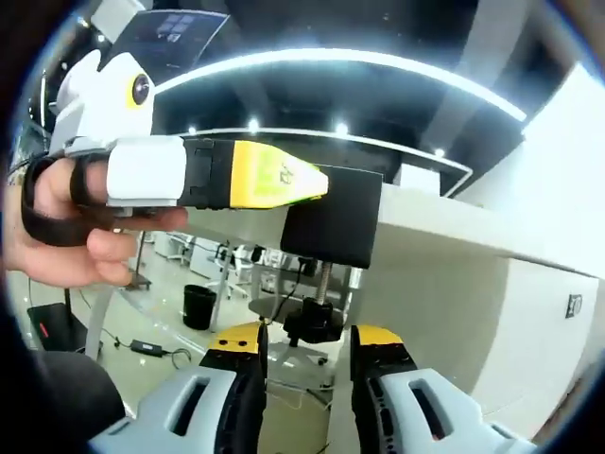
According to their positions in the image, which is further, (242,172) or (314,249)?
(314,249)

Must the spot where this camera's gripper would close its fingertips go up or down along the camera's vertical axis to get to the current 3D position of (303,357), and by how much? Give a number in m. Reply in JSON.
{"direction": "down", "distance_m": 0.732}

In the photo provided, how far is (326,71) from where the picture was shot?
6.591 feet

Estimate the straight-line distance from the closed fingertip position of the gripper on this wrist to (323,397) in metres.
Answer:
0.964

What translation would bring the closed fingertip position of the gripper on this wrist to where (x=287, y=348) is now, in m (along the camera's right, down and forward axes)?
(-0.153, 0.660, 0.903)

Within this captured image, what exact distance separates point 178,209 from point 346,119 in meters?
3.287

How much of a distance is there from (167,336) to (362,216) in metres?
1.338

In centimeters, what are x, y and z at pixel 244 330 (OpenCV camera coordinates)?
(-3.4, 5.1, 8.7)

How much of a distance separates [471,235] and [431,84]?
2773 mm

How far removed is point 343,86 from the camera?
7.237ft

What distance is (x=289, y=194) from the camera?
0.080m

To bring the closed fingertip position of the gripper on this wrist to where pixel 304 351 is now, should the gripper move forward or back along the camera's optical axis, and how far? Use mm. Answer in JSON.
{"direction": "forward", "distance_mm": 939}

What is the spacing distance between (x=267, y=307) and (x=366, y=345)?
0.865m

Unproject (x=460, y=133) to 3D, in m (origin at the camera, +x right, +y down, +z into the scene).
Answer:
(2.280, -1.447, 2.159)

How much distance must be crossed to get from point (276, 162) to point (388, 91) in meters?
2.880

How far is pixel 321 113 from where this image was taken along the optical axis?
2.790 meters

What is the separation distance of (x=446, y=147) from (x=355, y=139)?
1585mm

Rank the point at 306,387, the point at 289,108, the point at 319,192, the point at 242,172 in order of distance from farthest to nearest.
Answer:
the point at 289,108
the point at 306,387
the point at 319,192
the point at 242,172

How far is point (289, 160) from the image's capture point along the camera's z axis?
0.256 feet

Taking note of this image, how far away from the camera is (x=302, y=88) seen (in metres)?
2.372

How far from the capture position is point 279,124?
10.509 ft

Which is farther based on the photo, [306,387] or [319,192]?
[306,387]

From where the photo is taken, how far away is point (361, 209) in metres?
0.103

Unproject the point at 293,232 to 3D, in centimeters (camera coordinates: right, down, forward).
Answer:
(-1.0, 0.2, 10.6)

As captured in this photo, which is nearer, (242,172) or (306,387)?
(242,172)

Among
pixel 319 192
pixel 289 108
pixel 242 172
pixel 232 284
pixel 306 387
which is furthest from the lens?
pixel 289 108

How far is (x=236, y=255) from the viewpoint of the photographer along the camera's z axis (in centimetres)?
211.5
